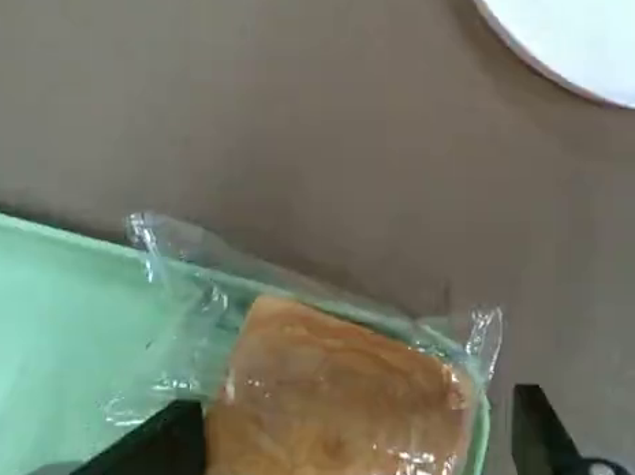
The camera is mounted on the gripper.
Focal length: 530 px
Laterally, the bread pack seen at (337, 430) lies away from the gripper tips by 0.2 inches to the left.
